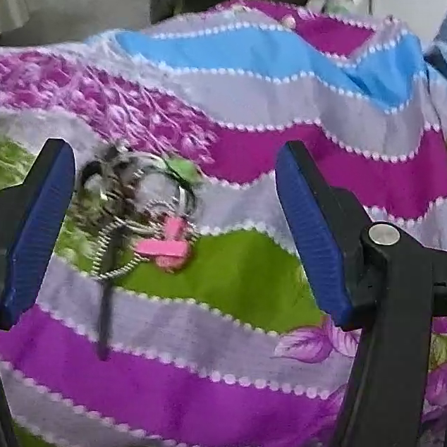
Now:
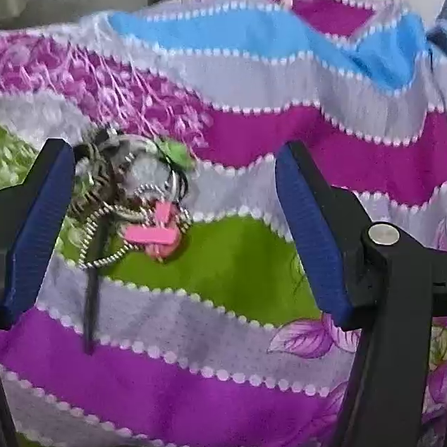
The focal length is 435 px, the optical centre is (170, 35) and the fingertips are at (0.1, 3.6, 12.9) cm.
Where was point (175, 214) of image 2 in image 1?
[183, 228]
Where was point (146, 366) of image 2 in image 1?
[158, 371]
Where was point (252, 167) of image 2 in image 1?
[256, 183]
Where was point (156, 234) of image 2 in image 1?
[165, 247]
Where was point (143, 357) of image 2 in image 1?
[155, 362]
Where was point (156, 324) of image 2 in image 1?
[167, 332]
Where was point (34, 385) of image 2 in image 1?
[51, 390]
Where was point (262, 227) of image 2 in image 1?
[266, 240]
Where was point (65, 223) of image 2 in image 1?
[77, 234]
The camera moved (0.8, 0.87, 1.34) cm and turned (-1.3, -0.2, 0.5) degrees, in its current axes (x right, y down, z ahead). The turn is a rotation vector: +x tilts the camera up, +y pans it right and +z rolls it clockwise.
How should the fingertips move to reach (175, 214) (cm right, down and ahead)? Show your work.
Match in image 1: (183, 228)
Lens distortion: too large to triangulate
Depth: about 25.9 cm
Right of the camera: about 0.3 cm
Down from the camera: about 11.3 cm
Offset = (right, down, depth) - fingertips = (0.3, 11.3, 25.9) - (0.1, 3.6, 12.9) = (0.2, 7.7, 13.0) cm
Between the fingers? no
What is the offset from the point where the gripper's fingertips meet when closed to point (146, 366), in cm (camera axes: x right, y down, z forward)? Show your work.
Match in image 1: (158, 371)
Lens distortion: too large to triangulate
Depth: about 17.6 cm
Right of the camera: about -1.2 cm
Down from the camera: about 17.1 cm
Offset = (right, down, depth) - fingertips = (-1.2, 17.1, 17.6) - (0.1, 3.6, 12.9) = (-1.3, 13.5, 4.7) cm
Between the fingers? no
